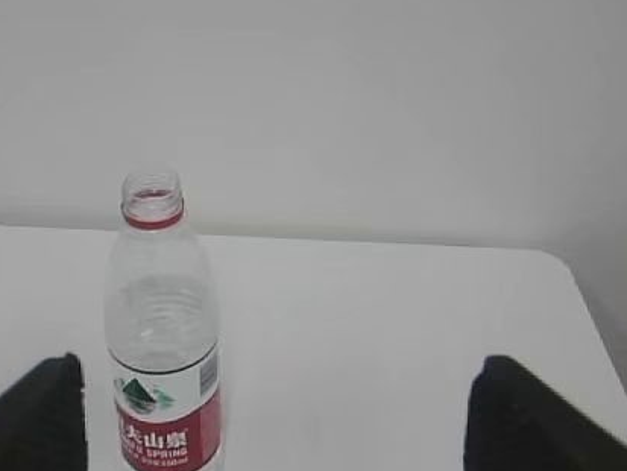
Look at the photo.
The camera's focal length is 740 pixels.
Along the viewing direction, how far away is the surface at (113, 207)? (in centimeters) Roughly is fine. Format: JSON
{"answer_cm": 70}
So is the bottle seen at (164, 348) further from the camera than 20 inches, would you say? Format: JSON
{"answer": false}
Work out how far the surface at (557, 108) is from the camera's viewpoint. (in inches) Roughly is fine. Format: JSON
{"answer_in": 25}
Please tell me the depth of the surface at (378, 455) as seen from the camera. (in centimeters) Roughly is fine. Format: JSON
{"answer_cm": 51}
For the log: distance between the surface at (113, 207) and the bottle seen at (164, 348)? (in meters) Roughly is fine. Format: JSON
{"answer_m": 0.34}
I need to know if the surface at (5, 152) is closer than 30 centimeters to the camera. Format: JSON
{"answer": false}
